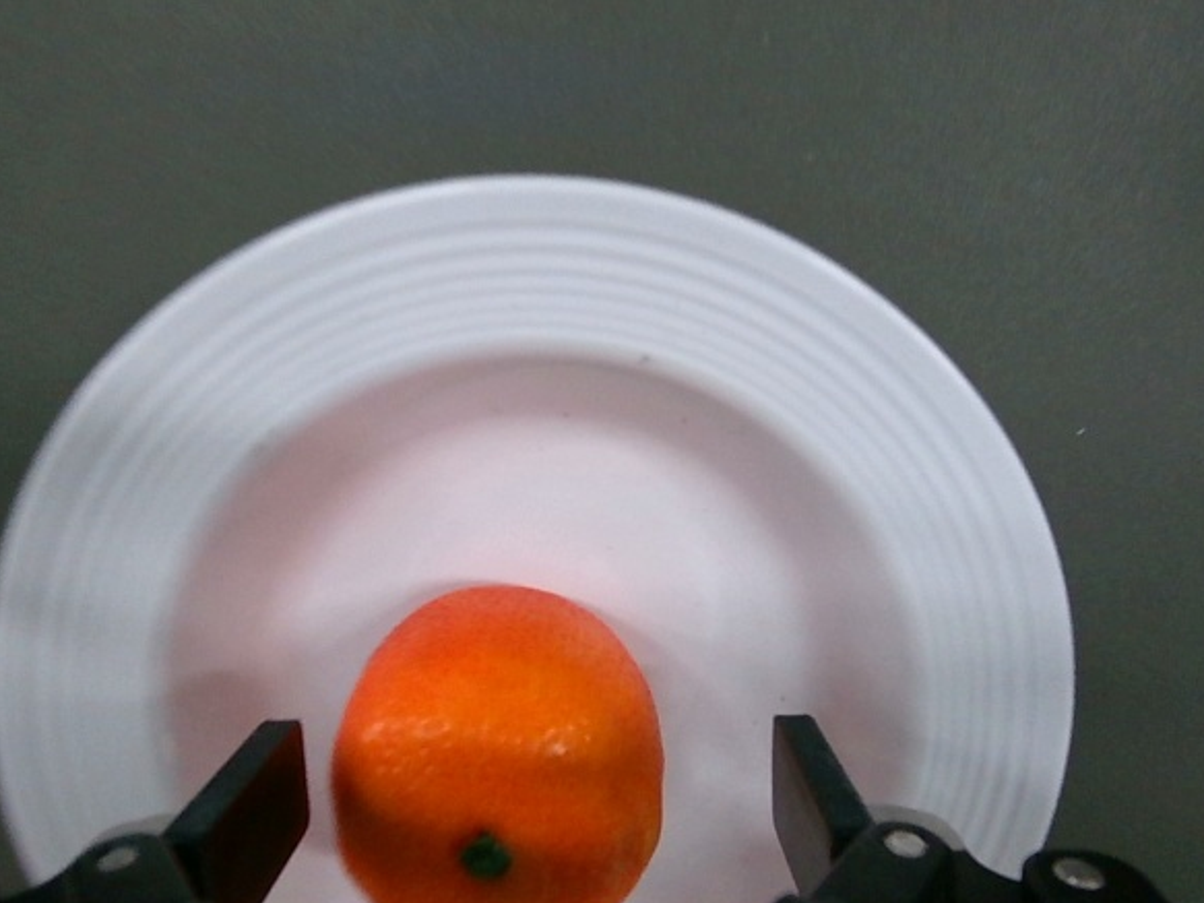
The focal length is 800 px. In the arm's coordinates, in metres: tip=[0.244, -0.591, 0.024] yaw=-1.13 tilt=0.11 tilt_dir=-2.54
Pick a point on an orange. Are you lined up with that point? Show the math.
Orange: pixel (500, 759)
Going straight down, the gripper lands at: (542, 770)
Error right in the image ≈ -0.005 m
Error up in the image ≈ 0.018 m
Image right, in the arm's axes = (cos(yaw), sin(yaw)) = (cos(-1.13), sin(-1.13)) = (0.427, -0.904)
Image up, in the arm's axes = (-sin(yaw), cos(yaw)) = (0.904, 0.427)
Move = error right × image right + error up × image up = -0.005 × (0.427, -0.904) + 0.018 × (0.904, 0.427) = (0.014, 0.012) m
New position = tip + move = (0.244, -0.591) + (0.014, 0.012) = (0.258, -0.579) m
Length of the move = √(0.014² + 0.012²) = 0.018 m
Lined up (within 0.02 m)? 0.018 < 0.02, so yes
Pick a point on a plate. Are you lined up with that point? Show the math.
Plate: pixel (546, 253)
Going straight down, the gripper lands at: (542, 770)
Error right in the image ≈ 0.003 m
Error up in the image ≈ 0.103 m
Image right, in the arm's axes = (cos(yaw), sin(yaw)) = (cos(-1.13), sin(-1.13)) = (0.427, -0.904)
Image up, in the arm's axes = (-sin(yaw), cos(yaw)) = (0.904, 0.427)
Move = error right × image right + error up × image up = 0.003 × (0.427, -0.904) + 0.103 × (0.904, 0.427) = (0.094, 0.041) m
New position = tip + move = (0.244, -0.591) + (0.094, 0.041) = (0.338, -0.550) m
Length of the move = √(0.094² + 0.041²) = 0.103 m
Lined up (within 0.02 m)? 0.103 ≥ 0.02, so no
